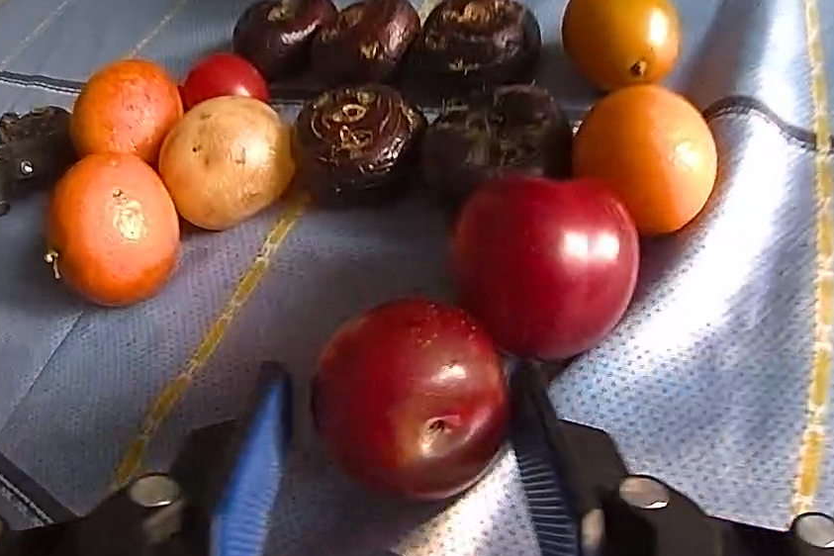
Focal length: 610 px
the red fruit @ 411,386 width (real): 36 mm
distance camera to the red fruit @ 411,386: 102 mm
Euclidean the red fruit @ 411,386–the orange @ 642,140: 75 mm
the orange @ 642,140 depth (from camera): 128 mm
